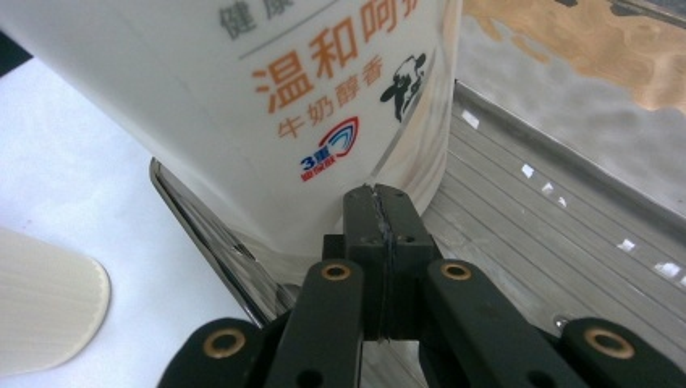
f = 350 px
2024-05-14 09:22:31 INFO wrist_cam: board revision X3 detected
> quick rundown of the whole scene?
Black gripper jaws come up from the bottom edge, in front of a white package printed with Chinese text, a cow and a red and blue logo. The package is by a grey, see-through-looking surface with parallel ridges that runs off to the right. On the left, part of a cream object with a rounded end sits over a white surface.
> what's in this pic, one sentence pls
A black gripper with its jaws together is in front of a white package with orange Chinese text and a cow drawing.
> From the camera's point of view, which is nearer: point [240, 307] or point [42, 191]?
point [240, 307]
> closest to cam between point [542, 286] and point [652, 83]?
point [652, 83]
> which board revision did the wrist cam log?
It logged board revision X3.
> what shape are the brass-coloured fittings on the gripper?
round, ring-like
> Of the two, point [567, 16] and the tray @ [558, 235], which one is farther back?
the tray @ [558, 235]
